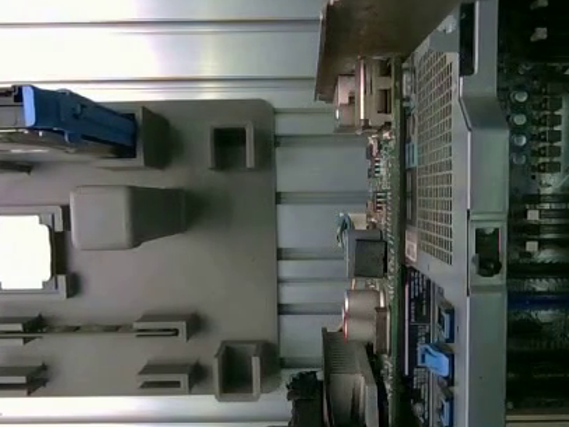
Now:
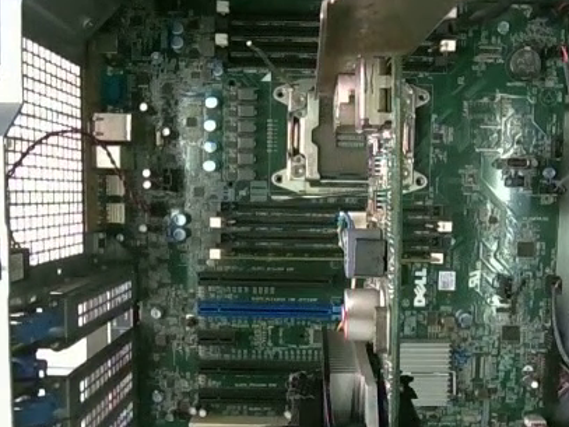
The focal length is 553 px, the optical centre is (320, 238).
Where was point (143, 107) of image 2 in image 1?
hidden
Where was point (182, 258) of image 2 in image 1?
hidden
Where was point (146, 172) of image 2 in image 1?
hidden
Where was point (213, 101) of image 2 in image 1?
[523, 95]
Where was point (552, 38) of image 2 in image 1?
out of view
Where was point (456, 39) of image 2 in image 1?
out of view
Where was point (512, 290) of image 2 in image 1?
out of view
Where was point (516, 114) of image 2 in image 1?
out of view
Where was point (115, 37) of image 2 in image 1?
hidden
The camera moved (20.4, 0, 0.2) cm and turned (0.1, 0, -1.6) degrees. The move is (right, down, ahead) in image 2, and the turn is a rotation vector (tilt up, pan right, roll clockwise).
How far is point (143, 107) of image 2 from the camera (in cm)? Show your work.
Match in image 1: hidden, so can't triangulate
Estimated depth ≈ 35.2 cm
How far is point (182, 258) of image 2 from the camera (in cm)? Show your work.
Match in image 1: hidden, so can't triangulate
Estimated depth ≈ 37.3 cm
